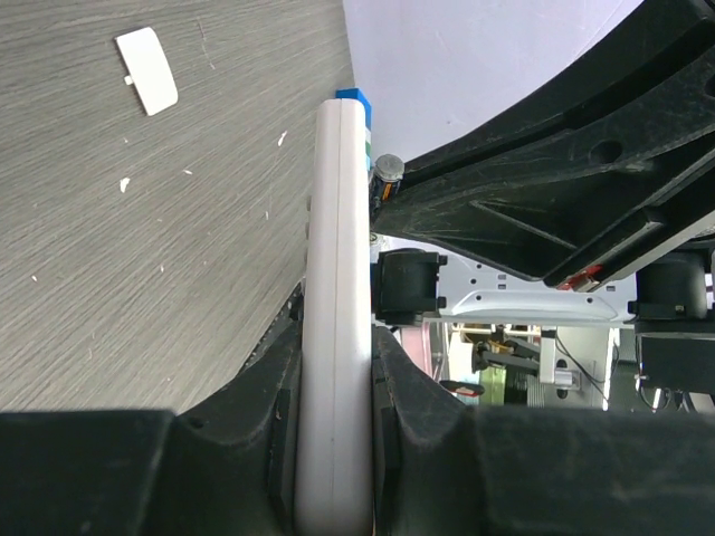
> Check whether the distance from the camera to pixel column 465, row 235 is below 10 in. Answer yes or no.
Yes.
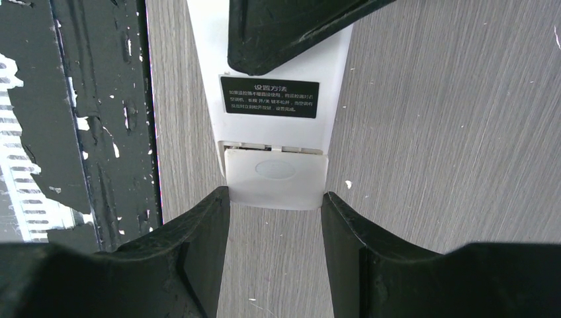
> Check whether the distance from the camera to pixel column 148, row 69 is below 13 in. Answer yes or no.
Yes.
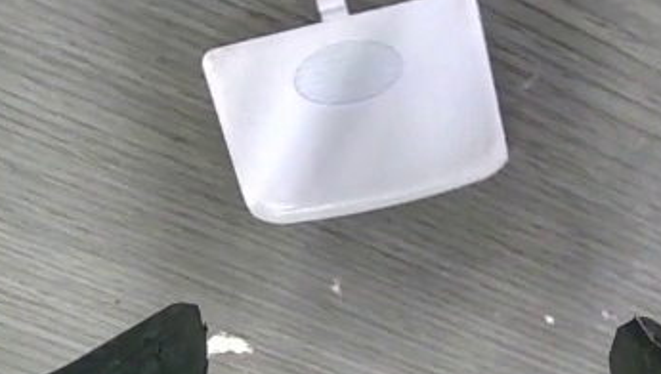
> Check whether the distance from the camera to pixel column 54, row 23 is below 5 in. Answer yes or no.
No.
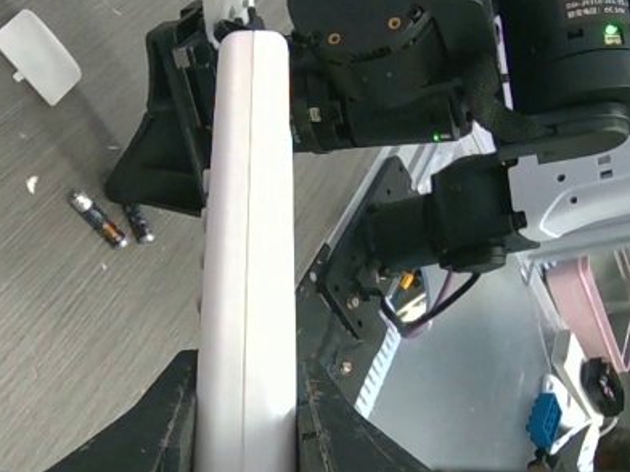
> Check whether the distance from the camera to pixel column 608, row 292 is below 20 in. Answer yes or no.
No.
